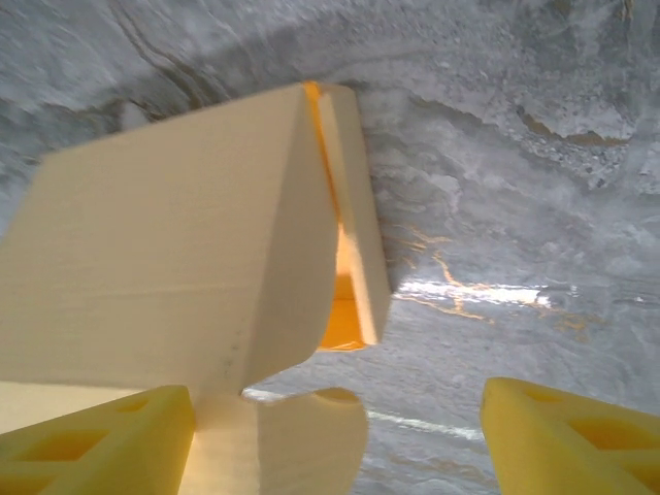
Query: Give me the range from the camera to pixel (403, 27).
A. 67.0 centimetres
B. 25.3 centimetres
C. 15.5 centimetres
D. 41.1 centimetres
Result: C.
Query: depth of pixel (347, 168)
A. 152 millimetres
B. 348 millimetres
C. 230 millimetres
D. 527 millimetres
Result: A.
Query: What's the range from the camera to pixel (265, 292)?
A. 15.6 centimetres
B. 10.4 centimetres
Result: B.
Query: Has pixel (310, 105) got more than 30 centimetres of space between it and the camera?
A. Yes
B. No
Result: B.
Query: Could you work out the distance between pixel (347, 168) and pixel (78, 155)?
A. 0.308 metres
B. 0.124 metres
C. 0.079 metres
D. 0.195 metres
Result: B.
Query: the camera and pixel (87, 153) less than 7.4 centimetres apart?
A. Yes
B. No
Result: B.
